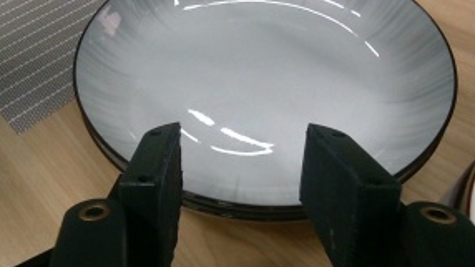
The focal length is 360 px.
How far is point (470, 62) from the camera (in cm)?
21.6
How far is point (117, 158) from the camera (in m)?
0.137
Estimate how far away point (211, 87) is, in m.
0.200
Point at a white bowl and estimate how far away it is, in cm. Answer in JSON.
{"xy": [254, 42], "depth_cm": 21.8}
